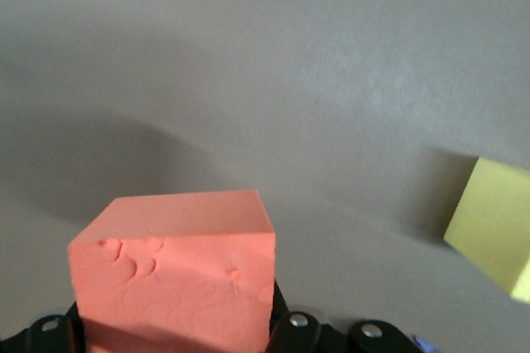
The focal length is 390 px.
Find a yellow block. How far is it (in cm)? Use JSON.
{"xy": [488, 229], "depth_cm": 22.2}
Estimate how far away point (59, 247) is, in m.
0.27
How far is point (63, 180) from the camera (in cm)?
25.6
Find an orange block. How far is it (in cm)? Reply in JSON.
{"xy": [172, 271], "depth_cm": 11.4}
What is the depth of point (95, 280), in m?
0.11
